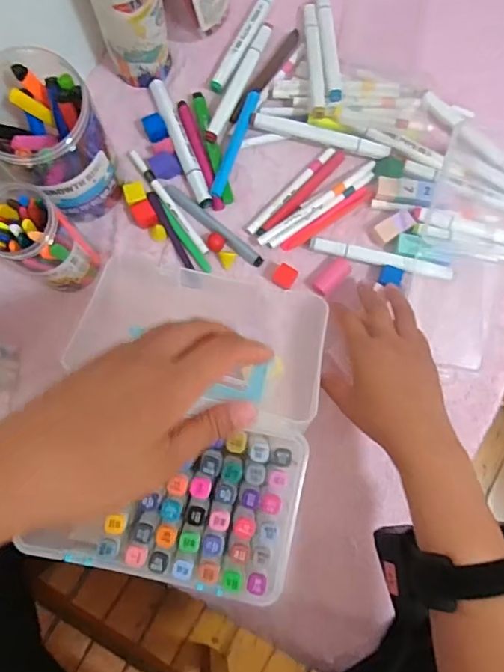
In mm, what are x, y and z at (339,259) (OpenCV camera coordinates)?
(89, -79, 520)

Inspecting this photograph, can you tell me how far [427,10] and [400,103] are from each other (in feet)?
0.476

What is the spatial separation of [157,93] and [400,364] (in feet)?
1.240

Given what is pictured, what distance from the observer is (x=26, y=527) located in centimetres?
22.8

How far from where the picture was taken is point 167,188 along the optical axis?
53.1 centimetres

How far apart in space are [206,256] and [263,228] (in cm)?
6.7

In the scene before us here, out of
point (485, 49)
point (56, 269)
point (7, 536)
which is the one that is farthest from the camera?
point (485, 49)

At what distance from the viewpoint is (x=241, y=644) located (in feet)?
3.038

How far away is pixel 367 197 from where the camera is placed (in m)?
0.535

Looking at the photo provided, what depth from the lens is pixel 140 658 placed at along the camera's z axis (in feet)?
2.335

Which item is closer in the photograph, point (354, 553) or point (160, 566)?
point (160, 566)

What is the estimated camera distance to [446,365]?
1.694 ft

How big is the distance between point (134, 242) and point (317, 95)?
0.240 m

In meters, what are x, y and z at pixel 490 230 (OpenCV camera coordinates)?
(0.240, -0.106, 0.510)

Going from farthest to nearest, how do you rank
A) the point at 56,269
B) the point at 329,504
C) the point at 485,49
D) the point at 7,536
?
the point at 485,49, the point at 329,504, the point at 56,269, the point at 7,536

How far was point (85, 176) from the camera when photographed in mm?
449

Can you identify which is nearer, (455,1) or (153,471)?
(153,471)

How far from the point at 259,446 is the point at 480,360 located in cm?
28.4

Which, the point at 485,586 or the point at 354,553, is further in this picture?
the point at 354,553

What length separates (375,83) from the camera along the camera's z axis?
54.5 centimetres

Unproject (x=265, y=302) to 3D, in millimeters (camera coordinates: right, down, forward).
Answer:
(13, -33, 509)

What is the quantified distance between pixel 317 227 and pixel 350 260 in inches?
1.95

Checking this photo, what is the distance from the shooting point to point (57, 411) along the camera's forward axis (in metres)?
0.245
